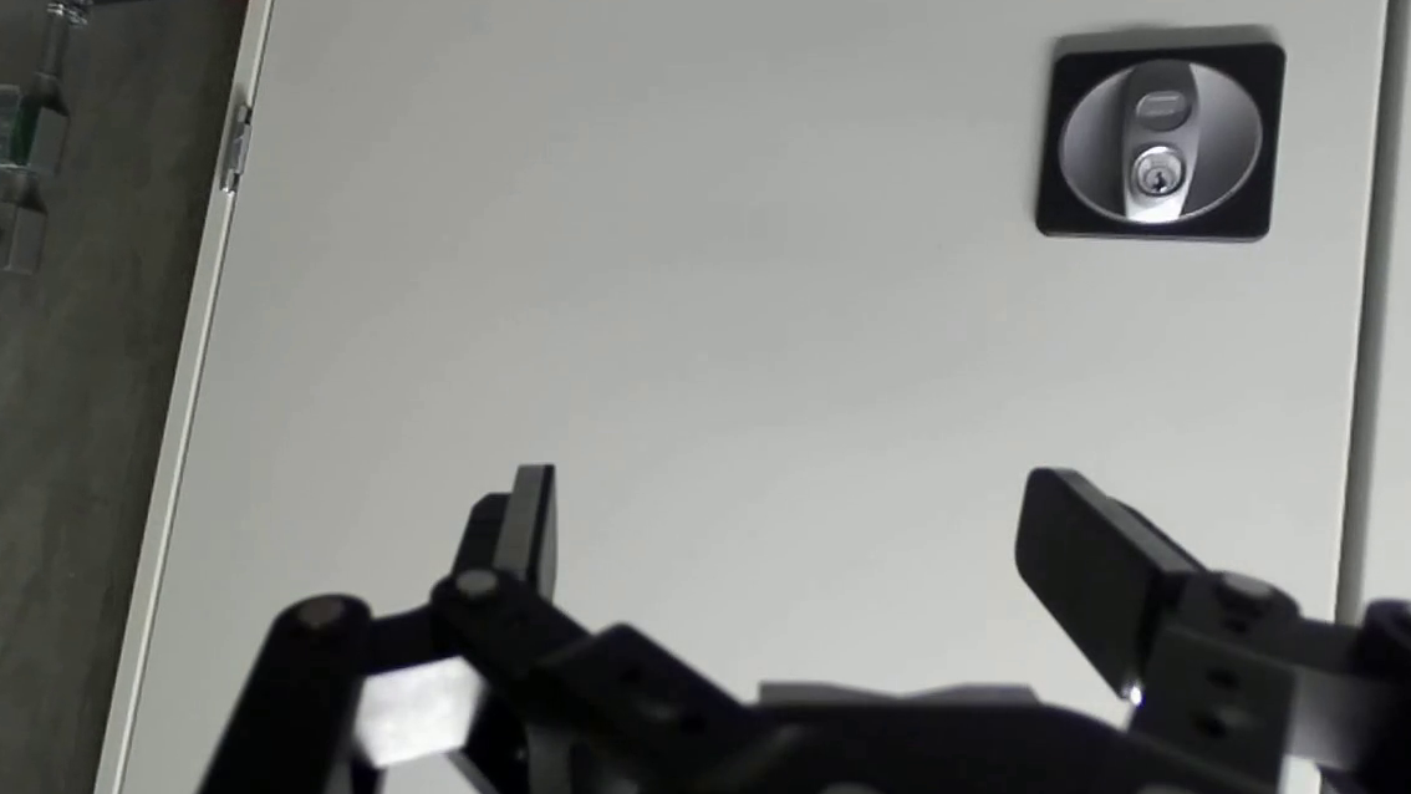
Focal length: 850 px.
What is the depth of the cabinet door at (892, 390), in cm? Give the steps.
Physical size ≈ 63.4 cm
Edges: (176, 390), (1350, 390)
Size in the image = 1350 - 176 = 1174 px
Depth = focal length · physical size / size in the image = 850 · 63.4 / 1174 = 45.9 cm
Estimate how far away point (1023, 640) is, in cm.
36.6
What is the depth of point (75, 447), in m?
1.075
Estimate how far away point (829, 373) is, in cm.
41.2
